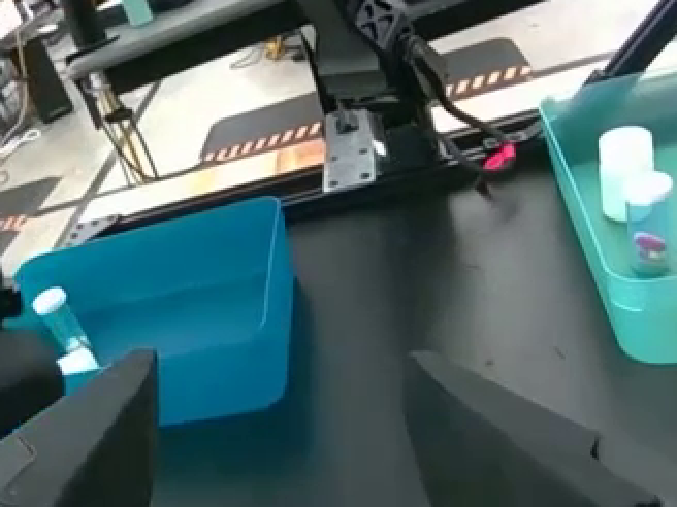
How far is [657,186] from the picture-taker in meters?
0.450

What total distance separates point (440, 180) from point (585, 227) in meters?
0.188

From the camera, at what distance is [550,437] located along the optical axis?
0.255 ft

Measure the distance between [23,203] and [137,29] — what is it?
2649mm

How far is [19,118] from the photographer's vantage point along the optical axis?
4.202 meters

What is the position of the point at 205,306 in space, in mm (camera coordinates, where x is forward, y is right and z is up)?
(566, -115, -45)

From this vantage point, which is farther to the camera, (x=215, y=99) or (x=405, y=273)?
(x=215, y=99)

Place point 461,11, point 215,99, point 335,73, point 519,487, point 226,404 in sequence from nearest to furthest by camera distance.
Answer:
point 519,487 < point 226,404 < point 335,73 < point 461,11 < point 215,99

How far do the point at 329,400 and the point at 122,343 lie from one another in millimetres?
208

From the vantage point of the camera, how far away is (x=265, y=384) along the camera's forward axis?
1.440 ft

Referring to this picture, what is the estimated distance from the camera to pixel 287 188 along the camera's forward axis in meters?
0.689

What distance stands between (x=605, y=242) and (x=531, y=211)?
7.0 centimetres

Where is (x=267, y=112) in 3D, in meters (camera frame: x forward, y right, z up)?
(3.242, -0.353, 0.686)

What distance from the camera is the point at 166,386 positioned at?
43.1 cm

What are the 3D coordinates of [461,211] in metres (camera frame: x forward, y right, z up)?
(0.585, 0.099, 0.035)

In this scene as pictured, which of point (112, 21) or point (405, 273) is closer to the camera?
point (405, 273)

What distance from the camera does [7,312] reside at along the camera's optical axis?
0.313 metres

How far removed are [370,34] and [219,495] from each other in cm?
36.6

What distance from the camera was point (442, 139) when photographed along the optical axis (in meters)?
0.650

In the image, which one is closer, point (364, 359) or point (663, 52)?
point (364, 359)

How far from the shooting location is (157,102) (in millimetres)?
3818

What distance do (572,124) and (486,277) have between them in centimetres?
16.9

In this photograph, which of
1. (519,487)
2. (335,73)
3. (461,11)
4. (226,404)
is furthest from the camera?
(461,11)
